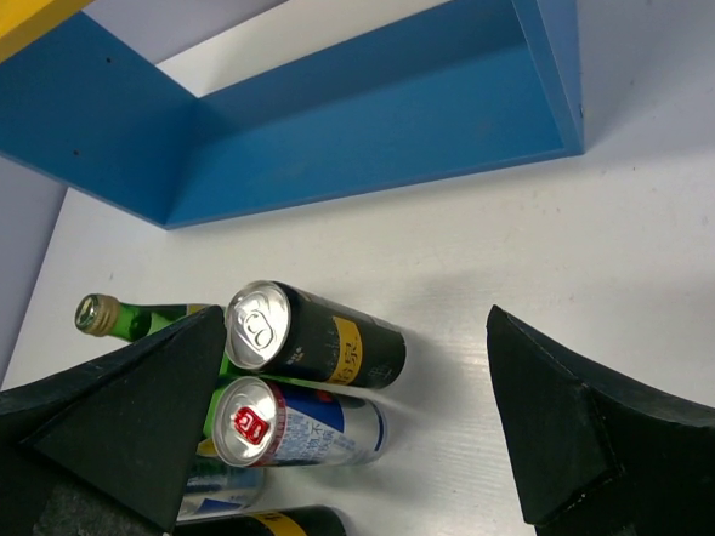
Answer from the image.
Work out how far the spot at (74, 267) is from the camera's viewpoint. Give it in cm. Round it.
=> 74 cm
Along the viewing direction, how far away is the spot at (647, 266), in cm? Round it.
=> 31 cm
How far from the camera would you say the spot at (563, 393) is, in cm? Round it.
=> 9 cm
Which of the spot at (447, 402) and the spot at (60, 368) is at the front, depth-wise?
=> the spot at (447, 402)
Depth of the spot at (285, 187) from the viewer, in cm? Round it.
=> 52 cm
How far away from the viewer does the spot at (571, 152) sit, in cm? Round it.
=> 36 cm
